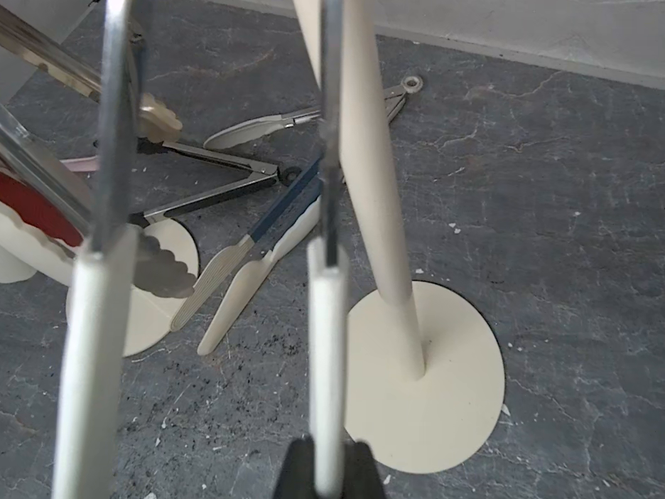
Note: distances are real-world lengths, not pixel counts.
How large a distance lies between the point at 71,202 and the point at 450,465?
307mm

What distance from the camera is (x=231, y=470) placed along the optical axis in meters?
0.403

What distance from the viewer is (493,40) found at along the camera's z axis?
1.767 feet

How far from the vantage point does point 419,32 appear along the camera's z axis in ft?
1.886

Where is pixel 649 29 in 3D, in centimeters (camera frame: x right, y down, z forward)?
(31.3, -20.3, 44.5)

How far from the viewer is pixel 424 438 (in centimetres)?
38.1

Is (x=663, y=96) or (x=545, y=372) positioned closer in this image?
(x=545, y=372)

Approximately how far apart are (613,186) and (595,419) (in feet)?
0.639

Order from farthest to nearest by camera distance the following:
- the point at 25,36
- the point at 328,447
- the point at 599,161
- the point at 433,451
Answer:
the point at 599,161 > the point at 433,451 > the point at 25,36 > the point at 328,447

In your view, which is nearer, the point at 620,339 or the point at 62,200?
the point at 62,200

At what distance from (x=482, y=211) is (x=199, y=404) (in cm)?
30.0

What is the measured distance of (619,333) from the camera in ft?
1.266

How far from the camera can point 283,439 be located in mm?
404

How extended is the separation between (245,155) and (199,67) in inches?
6.39

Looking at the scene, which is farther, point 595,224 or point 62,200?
point 595,224

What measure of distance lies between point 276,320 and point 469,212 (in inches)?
8.00

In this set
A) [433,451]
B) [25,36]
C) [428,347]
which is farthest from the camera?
[428,347]

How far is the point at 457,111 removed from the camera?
499 mm

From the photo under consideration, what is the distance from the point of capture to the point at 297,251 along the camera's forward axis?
1.544 ft

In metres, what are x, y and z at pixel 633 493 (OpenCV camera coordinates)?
(0.207, 0.154, 0.346)

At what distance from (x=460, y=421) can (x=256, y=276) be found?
20.7cm

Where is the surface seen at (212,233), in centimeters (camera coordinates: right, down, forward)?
(-12.5, -1.8, 49.9)

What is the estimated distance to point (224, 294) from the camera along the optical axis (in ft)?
1.531
